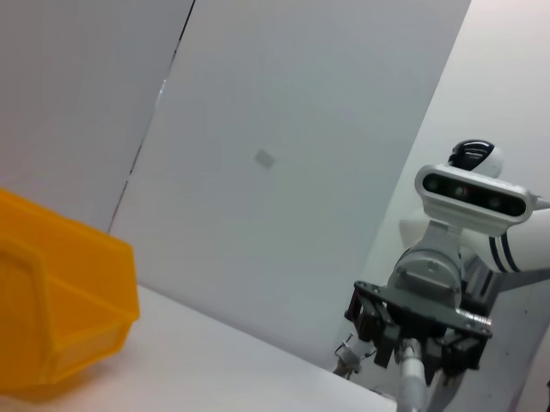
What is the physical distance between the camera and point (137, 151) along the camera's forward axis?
841 millimetres

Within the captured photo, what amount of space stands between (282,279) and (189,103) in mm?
315

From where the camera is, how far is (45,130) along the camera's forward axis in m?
0.62

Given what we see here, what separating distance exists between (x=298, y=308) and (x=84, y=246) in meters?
0.39

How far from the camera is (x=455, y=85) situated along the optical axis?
2254mm

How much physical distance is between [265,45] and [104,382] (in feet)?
1.80

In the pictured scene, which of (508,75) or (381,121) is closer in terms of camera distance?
(381,121)

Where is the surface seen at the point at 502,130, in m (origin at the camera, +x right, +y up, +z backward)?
(0.979, 0.330, -2.221)

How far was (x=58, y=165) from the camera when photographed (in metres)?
0.67

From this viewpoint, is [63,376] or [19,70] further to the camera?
[19,70]

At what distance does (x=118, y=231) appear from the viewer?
847 mm

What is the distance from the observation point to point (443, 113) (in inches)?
88.99

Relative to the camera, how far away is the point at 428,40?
0.79 m

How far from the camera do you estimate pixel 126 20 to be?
0.68 meters

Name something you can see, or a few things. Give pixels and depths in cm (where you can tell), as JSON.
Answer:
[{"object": "yellow trash can", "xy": [60, 310], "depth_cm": 51.5}, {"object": "pen", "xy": [412, 381]}]

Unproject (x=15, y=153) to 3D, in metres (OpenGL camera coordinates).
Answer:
(-0.281, 0.061, -0.585)

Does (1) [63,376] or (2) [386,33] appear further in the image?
(2) [386,33]

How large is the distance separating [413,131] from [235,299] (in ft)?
1.23
